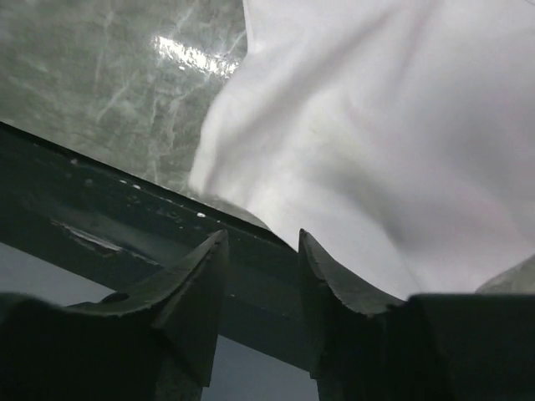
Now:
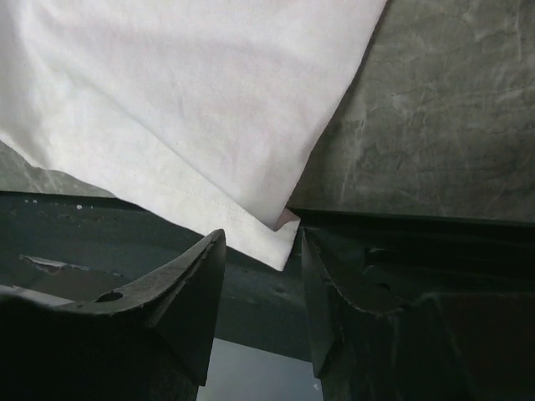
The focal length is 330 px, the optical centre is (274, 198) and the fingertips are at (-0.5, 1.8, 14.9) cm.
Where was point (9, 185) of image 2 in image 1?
[110, 159]
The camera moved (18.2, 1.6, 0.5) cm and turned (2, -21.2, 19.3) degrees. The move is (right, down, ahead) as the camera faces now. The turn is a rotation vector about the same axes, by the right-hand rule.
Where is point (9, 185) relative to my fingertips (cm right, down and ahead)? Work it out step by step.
Match in image 1: (110, 159)
Lens distortion: small
Corrected for the turn = (110, 159) rotated by (-2, 21.2, -19.3) degrees = (241, 205)
Disparity in x = 241 - 9 = 232 px
Pixels from centre = 241 - 274 = -33 px
Depth = (focal length * move right - pixels from centre * move ahead) / disparity = (330 * 18.2 - (-33) * 0.5) / 232 = (6006 - (-16.5)) / 232 = 6022.5 / 232 = 26.0 cm
Right of the camera ~ -21.2 cm
Down from the camera ~ -1.1 cm
From the fingertips = (right, down, depth) - fingertips = (-21.2, -1.1, 26.0) - (-0.5, 1.8, 14.9) = (-20.7, -2.9, 11.1) cm
Would closing now pinch that exact spot? no
